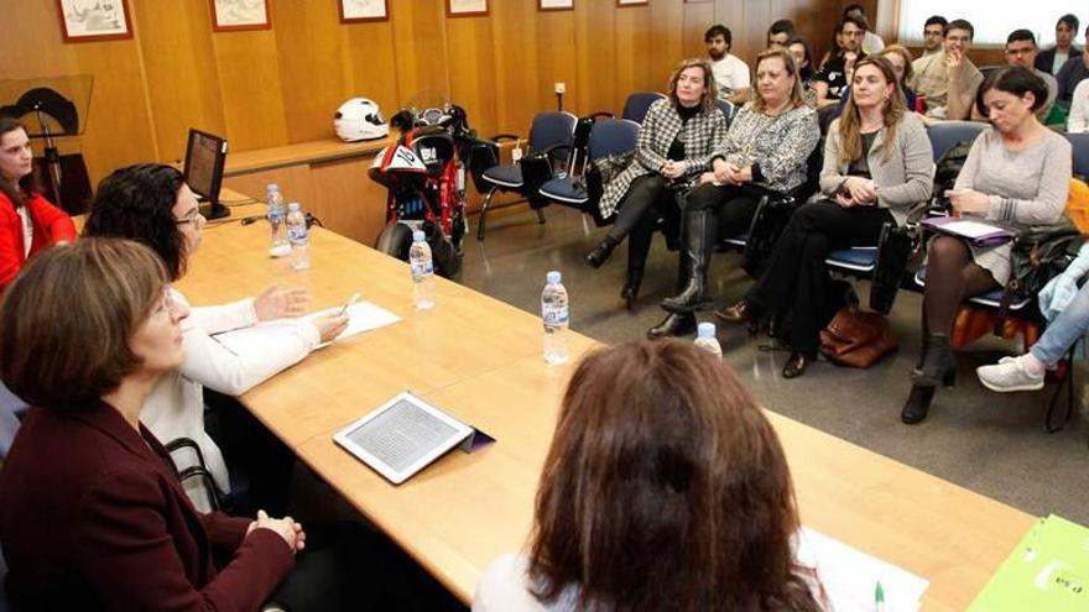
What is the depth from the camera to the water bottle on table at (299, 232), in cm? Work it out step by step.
Edge pixels: (295, 201), (300, 270)
Actual size across the line of sight ~ 25.2 cm
Size in the image = sqrt((300 - 295)**2 + (270 - 201)**2) = 69 px
Focal length ~ 830 px
Distance = focal length * actual size / size in the image = 830 * 25.2 / 69 = 303.1 cm
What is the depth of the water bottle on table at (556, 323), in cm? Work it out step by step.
Edge pixels: (553, 270), (557, 364)
Actual size across the line of sight ~ 24.5 cm
Size in the image = sqrt((557 - 553)**2 + (364 - 270)**2) = 94 px
Distance = focal length * actual size / size in the image = 830 * 24.5 / 94 = 216.3 cm
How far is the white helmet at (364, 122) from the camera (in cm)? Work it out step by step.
Edge pixels: (332, 124), (388, 124)
Actual size across the line of sight ~ 36.8 cm
Size in the image = 388 - 332 = 56 px
Distance = focal length * actual size / size in the image = 830 * 36.8 / 56 = 545.4 cm
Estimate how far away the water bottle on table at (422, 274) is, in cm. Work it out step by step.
Edge pixels: (417, 229), (426, 309)
Actual size across the line of sight ~ 25.2 cm
Size in the image = sqrt((426 - 417)**2 + (309 - 229)**2) = 81 px
Distance = focal length * actual size / size in the image = 830 * 25.2 / 81 = 258.2 cm
